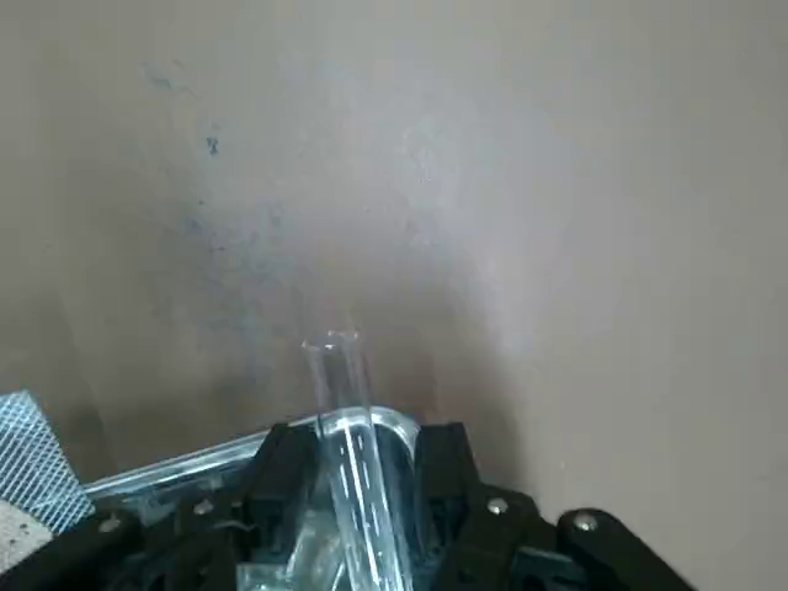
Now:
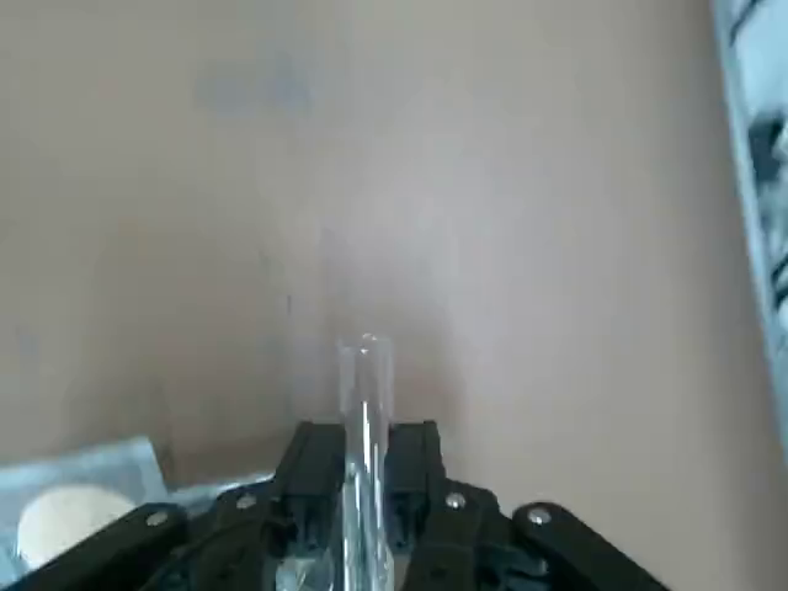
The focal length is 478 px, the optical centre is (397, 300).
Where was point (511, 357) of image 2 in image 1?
[597, 180]
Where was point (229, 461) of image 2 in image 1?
[153, 429]
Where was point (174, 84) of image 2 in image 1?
out of view
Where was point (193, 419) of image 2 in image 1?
[81, 370]
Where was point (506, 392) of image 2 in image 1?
[597, 239]
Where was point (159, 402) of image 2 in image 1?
[17, 351]
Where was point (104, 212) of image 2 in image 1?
out of view
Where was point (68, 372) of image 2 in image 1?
out of view
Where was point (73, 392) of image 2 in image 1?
out of view
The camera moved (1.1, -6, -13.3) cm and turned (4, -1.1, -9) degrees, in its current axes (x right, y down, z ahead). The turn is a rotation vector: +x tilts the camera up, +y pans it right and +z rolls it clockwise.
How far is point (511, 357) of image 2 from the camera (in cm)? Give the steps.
In image 1: (597, 180)
Lens distortion: small
Corrected for the turn = (597, 180) rotated by (-4, 1.1, 9) degrees = (619, 247)
Disparity in y = 247 - 357 = -110 px
Pixels from centre = 247 - 300 = -53 px
Depth = (focal length * move down - pixels from centre * move ahead) / disparity = (478 * (-6) - (-53) * (-13.3)) / (-110) = (-2868 - 704.9) / (-110) = -3572.9 / (-110) = 32.5 cm
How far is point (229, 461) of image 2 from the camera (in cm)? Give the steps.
In image 1: (153, 429)
Lens distortion: small
Corrected for the turn = (153, 429) rotated by (-4, 1.1, 9) degrees = (140, 424)
Disparity in x = 140 - 229 = -89 px
Pixels from centre = 140 - 397 = -257 px
Depth = (focal length * move right - pixels from centre * move ahead) / disparity = (478 * 1.1 - (-257) * (-13.3)) / (-89) = (525.8 - 3418.1) / (-89) = -2892.3 / (-89) = 32.5 cm
